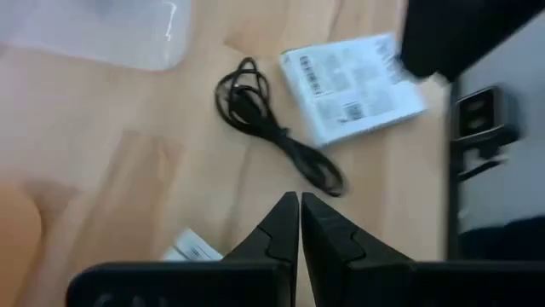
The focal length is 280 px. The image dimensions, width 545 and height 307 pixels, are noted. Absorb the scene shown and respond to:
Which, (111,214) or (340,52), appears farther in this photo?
(340,52)

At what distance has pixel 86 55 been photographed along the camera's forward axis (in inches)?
7.56

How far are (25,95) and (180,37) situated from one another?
0.360ft

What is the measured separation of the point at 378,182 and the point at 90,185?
218 millimetres

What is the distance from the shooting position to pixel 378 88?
25.0 centimetres

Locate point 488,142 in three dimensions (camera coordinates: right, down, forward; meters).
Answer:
(0.185, -0.011, 0.237)

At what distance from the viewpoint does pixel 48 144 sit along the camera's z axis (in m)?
0.17

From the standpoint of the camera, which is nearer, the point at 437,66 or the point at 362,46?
the point at 437,66

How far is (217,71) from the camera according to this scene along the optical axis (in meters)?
0.22

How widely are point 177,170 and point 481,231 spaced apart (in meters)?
0.28

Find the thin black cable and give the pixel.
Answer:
(271,130)

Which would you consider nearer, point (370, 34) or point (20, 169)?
point (20, 169)

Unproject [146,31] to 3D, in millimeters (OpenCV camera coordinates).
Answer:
(-99, -96, 210)

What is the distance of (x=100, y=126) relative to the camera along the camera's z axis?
184 mm

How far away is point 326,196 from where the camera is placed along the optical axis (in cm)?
22.2

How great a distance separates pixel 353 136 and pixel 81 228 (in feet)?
0.68

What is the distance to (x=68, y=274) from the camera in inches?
6.28

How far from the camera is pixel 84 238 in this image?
0.17 metres
